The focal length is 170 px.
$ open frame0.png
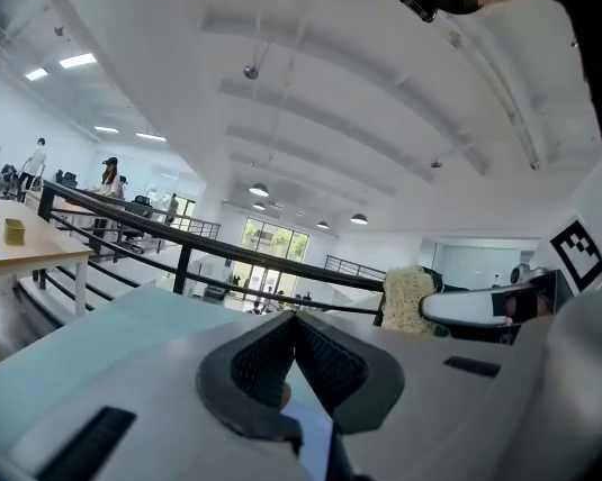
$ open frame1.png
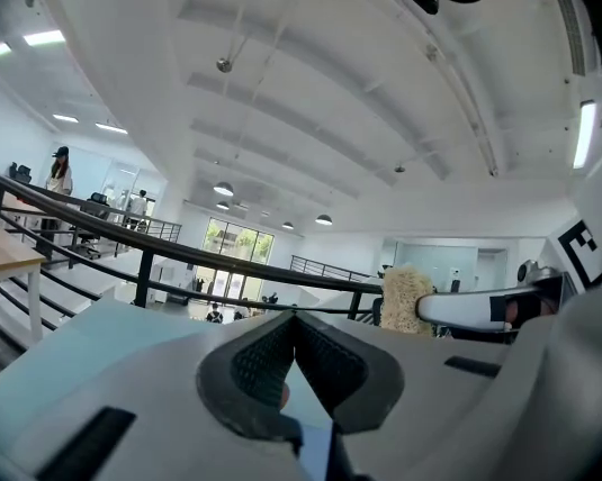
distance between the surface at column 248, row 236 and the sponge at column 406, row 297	6.62 m
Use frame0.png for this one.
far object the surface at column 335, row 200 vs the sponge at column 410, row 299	The surface at column 335, row 200
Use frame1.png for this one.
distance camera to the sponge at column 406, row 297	0.14 m
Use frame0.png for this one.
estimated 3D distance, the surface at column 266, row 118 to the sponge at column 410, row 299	4.40 m
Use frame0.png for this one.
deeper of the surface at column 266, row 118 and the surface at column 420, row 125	The surface at column 266, row 118
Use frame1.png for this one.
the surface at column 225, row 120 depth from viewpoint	3.23 m
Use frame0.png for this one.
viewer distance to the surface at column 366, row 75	1.64 m
